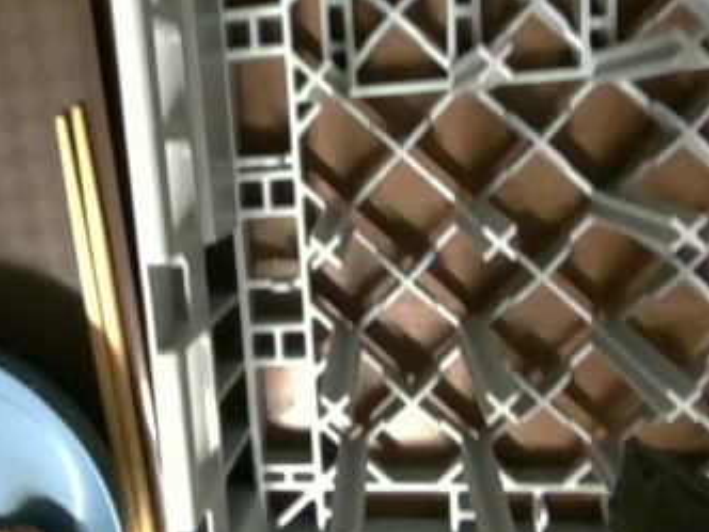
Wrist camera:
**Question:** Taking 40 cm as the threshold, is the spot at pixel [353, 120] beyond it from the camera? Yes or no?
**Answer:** No

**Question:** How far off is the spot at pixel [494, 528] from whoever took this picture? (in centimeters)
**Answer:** About 26.2 cm from the camera.

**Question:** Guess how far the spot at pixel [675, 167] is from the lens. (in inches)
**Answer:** Around 11.5 in.

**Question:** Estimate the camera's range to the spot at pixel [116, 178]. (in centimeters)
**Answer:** It's roughly 30.3 cm from the lens.

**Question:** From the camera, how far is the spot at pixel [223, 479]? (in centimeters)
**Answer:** Depth: 26.9 cm.

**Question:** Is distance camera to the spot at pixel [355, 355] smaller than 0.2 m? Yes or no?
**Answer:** No

